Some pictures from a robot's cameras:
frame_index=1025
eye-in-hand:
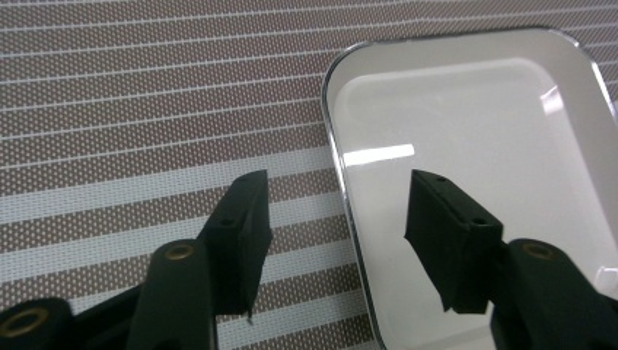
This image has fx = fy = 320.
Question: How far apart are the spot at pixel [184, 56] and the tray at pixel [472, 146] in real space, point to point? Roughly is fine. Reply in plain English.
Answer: Taking depth into account, the spot at pixel [184, 56] and the tray at pixel [472, 146] are 15 cm apart.

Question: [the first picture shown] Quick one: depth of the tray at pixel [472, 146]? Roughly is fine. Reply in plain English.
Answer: In camera coordinates, the tray at pixel [472, 146] has a depth of 17 cm.

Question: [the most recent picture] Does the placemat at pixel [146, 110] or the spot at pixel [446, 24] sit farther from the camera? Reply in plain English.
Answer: In terms of distance to the camera, between the placemat at pixel [146, 110] and the spot at pixel [446, 24] the larger belongs to the spot at pixel [446, 24].

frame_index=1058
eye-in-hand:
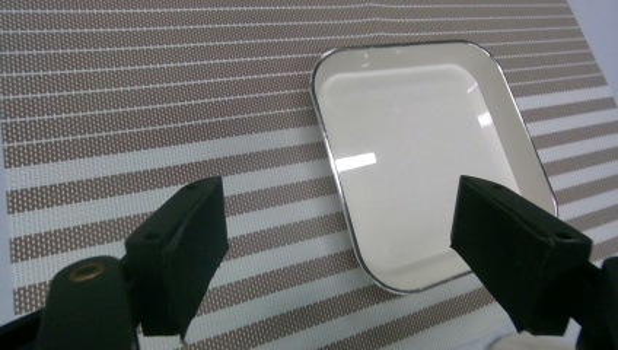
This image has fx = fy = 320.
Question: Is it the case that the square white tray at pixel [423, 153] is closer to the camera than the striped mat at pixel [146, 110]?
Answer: No.

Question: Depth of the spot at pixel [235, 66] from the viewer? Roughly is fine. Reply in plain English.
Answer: From the viewpoint of this photo, the spot at pixel [235, 66] is 20 cm away.

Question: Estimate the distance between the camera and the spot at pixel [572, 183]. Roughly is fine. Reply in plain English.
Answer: Looking through the camera, the spot at pixel [572, 183] is about 25 cm away.

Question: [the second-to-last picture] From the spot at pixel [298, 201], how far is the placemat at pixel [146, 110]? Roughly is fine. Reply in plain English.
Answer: The distance from the spot at pixel [298, 201] to the placemat at pixel [146, 110] is 8 cm.

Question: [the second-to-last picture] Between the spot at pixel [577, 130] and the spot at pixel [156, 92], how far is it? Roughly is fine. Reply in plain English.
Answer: The spot at pixel [577, 130] lies at a distance from the spot at pixel [156, 92] of about 22 cm.

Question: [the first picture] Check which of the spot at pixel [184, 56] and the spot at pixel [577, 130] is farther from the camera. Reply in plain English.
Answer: Ranking the spot at pixel [184, 56] and the spot at pixel [577, 130] by depth, the farther comes out as the spot at pixel [577, 130].

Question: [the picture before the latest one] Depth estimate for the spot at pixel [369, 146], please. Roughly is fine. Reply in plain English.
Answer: The image puts the spot at pixel [369, 146] at a depth of 16 cm.

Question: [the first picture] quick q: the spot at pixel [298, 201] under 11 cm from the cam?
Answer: No.

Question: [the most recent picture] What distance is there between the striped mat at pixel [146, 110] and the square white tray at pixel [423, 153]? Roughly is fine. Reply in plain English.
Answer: The striped mat at pixel [146, 110] and the square white tray at pixel [423, 153] sit about 17 cm from each other.

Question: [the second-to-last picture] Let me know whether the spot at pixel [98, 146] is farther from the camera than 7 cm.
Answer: Yes.

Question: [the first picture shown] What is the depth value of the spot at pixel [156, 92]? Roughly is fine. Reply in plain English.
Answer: Along the camera's viewing axis, the spot at pixel [156, 92] is 15 cm out.

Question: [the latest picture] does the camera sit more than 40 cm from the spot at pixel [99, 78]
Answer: No.

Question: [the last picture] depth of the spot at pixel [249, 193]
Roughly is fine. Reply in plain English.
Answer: The image puts the spot at pixel [249, 193] at a depth of 18 cm.

